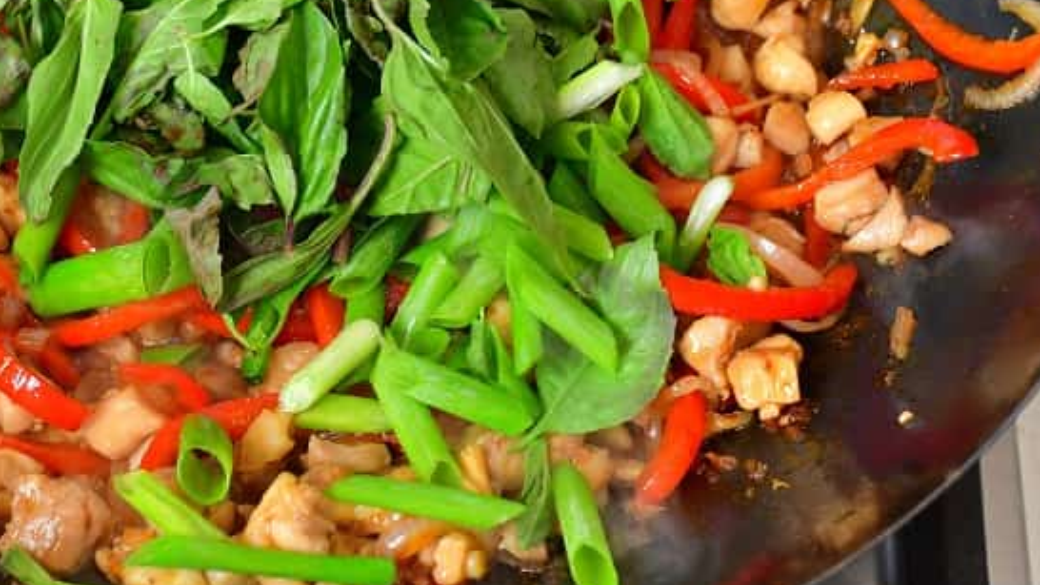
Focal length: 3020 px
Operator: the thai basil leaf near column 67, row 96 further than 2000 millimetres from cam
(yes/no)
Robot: No
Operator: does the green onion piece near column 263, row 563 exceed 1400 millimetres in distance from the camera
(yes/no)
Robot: No
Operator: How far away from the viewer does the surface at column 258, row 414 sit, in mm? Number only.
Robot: 619
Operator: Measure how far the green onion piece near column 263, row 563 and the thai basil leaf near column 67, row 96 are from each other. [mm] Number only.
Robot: 104
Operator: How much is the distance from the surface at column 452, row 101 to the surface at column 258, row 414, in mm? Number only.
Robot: 79
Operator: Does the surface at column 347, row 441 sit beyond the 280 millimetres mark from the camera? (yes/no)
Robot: Yes
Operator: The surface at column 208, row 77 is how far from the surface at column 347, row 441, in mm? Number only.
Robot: 81
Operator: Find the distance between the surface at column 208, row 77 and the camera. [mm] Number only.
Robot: 618
